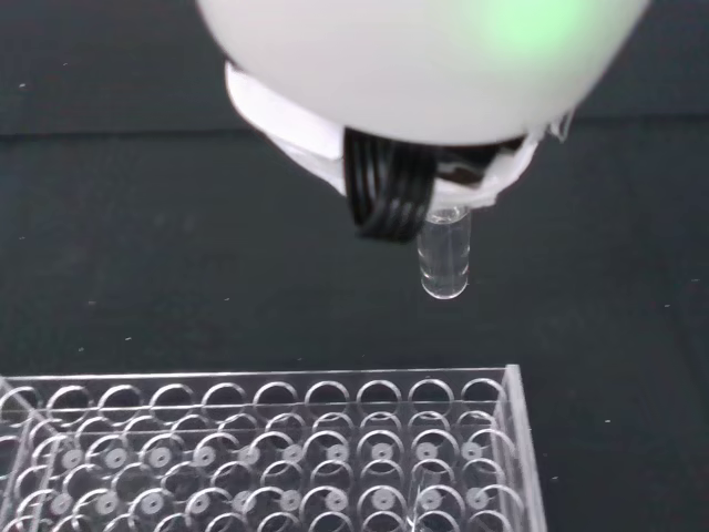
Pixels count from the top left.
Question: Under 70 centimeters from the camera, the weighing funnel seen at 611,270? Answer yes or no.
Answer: This photo doesn't show any weighing funnel.

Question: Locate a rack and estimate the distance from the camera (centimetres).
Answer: 278,454, 36.6 centimeters

